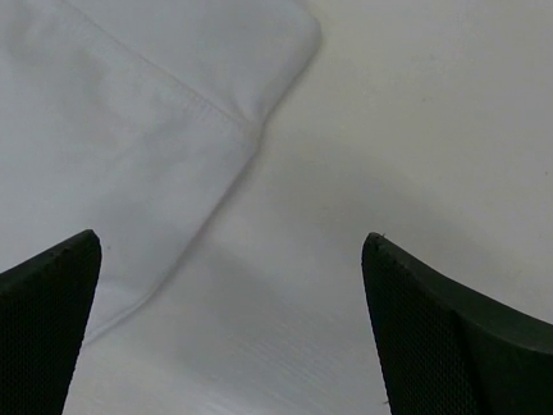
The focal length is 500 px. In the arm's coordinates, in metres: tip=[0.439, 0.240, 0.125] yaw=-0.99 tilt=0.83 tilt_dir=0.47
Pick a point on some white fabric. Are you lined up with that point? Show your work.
White fabric: at (60, 65)
Spot straight below the gripper: (212, 206)
Error right in the picture ~ -0.073 m
Error up in the picture ~ 0.068 m
Picture right, in the arm's axes = (cos(yaw), sin(yaw)) = (cos(-0.99), sin(-0.99)) = (0.549, -0.836)
Picture up, in the arm's axes = (-sin(yaw), cos(yaw)) = (0.836, 0.549)
Move = error right * picture right + error up * picture up = -0.073 * (0.549, -0.836) + 0.068 * (0.836, 0.549) = (0.017, 0.098) m
Target = tip + move = (0.439, 0.240) + (0.017, 0.098) = (0.456, 0.338) m
Distance to move = sqrt(0.017**2 + 0.098**2) = 0.099 m
Lined up (within 0.02 m)? 0.099 >= 0.02, so no
